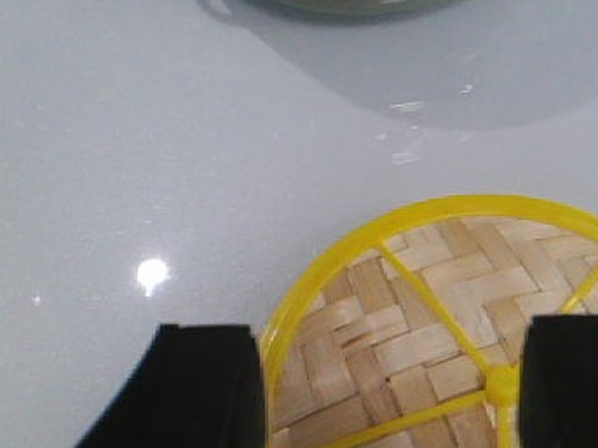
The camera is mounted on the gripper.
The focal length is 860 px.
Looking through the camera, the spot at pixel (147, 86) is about 51.7 cm away.
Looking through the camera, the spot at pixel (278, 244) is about 45.3 cm away.
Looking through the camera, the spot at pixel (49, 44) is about 54.2 cm away.
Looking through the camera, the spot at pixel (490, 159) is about 46.6 cm away.
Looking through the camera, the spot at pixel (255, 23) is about 53.4 cm away.
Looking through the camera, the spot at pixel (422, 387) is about 36.7 cm away.
